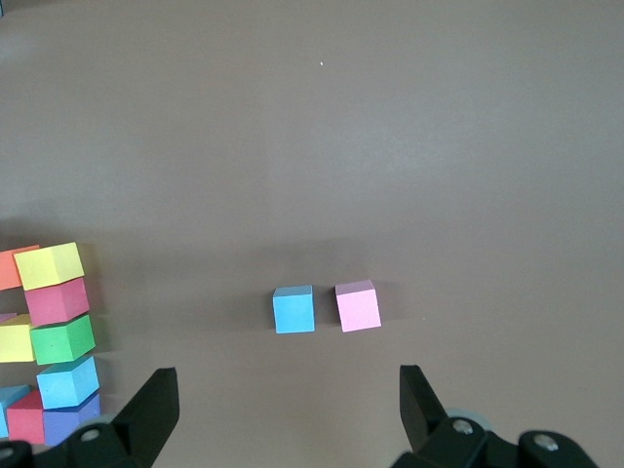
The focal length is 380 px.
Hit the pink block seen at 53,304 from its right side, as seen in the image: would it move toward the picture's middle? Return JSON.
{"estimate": "no"}
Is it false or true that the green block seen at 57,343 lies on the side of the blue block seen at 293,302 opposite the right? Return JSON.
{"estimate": "true"}
